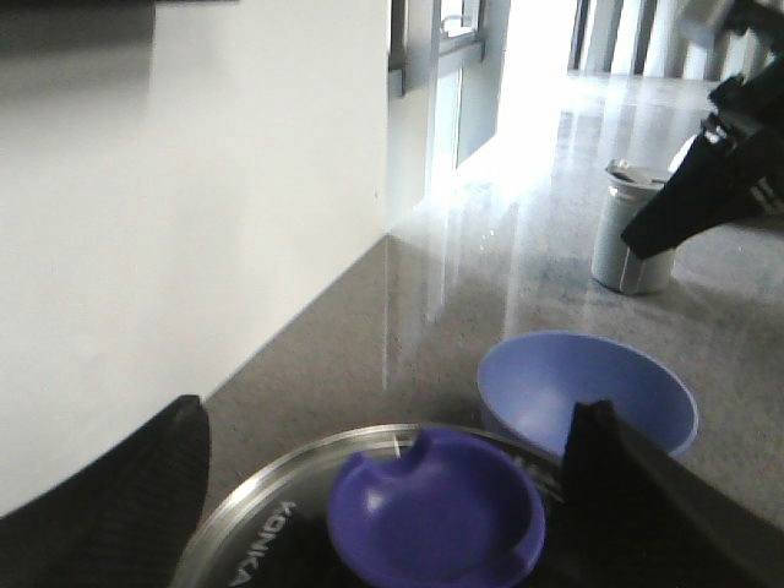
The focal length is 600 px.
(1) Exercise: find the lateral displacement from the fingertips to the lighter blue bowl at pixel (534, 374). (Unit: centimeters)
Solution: Best guess: 11.7 cm right.
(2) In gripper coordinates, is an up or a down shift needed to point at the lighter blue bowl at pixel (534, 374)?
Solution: The gripper should go down.
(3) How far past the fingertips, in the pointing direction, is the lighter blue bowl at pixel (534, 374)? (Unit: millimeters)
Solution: Roughly 321 mm ahead of the tips.
